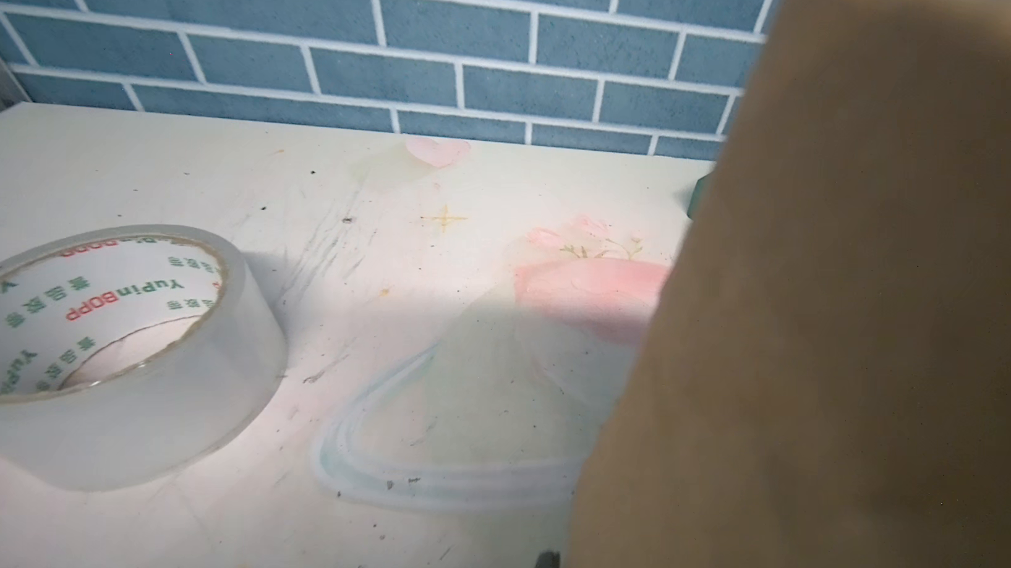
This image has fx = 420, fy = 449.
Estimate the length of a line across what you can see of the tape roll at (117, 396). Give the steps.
Real size ≈ 10.1 cm
Opposite edges: (136, 225), (136, 482)
Apparent size = 482 - 225 = 257 px
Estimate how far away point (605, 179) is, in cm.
35.1
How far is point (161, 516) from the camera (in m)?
0.151
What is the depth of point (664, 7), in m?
0.344
